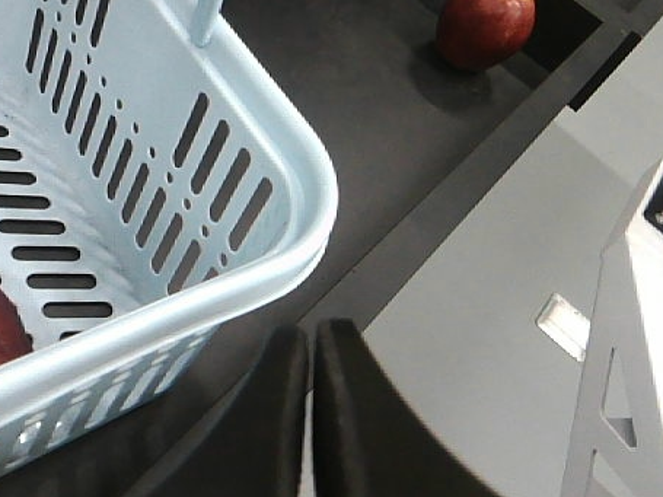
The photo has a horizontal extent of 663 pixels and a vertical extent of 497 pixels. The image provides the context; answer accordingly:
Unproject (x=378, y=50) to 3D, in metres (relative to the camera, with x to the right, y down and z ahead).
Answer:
(0.041, -0.172, 0.620)

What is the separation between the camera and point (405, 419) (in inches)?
3.50

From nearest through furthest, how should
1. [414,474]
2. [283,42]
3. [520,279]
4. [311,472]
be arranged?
[414,474], [311,472], [283,42], [520,279]

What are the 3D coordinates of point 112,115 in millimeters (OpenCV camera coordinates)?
(-108, -65, 353)

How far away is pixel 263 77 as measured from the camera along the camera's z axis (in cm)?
27.5

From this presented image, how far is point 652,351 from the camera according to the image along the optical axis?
1.401 feet

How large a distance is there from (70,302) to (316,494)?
0.29m

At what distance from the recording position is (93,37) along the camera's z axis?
1.116 ft

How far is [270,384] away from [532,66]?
66.1 centimetres

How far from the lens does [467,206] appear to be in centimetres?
44.2

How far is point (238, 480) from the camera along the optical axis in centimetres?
7.5

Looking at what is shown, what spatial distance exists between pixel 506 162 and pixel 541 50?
0.25m

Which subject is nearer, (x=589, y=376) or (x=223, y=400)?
(x=223, y=400)

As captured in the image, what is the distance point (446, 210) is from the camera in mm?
431

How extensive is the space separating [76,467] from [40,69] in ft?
0.71

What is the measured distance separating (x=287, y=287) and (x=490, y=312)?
122.0cm

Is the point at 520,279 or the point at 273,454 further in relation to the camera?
the point at 520,279

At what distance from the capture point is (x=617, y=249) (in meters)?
0.48

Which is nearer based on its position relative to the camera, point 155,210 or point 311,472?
point 311,472

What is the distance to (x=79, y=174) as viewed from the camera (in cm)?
39.9

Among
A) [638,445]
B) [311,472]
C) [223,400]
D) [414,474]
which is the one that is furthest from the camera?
[638,445]

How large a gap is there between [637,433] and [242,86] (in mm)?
293

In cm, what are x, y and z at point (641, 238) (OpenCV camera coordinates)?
(19.5, -0.7, 46.6)
